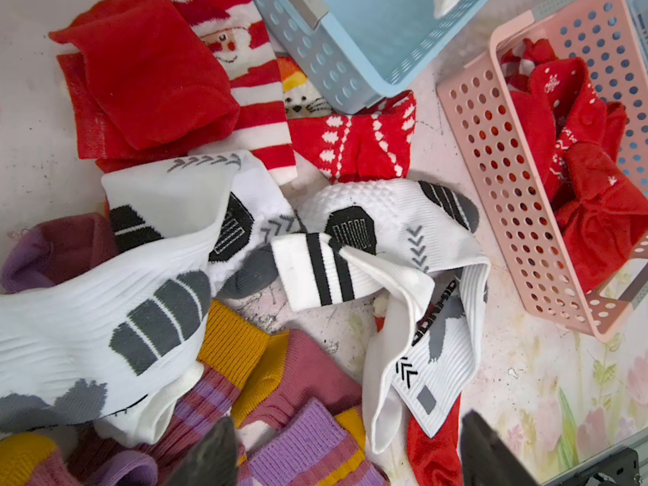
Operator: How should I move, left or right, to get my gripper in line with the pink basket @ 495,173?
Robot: right
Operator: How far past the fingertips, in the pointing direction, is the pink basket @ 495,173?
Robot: 274 millimetres
